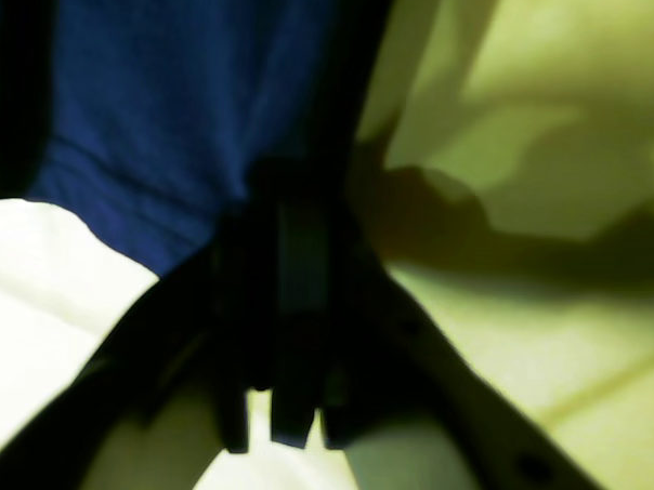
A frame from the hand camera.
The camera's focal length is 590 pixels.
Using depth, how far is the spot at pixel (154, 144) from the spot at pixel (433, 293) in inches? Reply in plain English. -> They're about 2.9 inches apart.
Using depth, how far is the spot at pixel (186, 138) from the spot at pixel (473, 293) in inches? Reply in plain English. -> They're about 2.8 inches apart.
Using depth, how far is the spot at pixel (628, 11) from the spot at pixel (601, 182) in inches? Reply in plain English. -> They're about 1.0 inches apart.
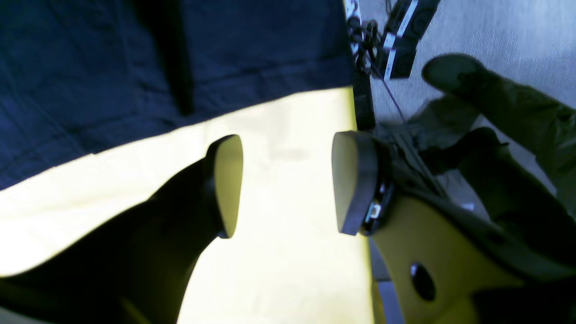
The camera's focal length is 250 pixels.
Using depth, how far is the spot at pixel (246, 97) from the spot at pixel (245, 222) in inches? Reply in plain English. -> They're about 5.5 inches apart.
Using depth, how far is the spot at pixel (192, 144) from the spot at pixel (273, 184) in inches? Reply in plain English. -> They're about 3.1 inches apart.
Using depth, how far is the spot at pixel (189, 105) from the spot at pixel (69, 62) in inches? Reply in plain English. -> They're about 3.1 inches apart.
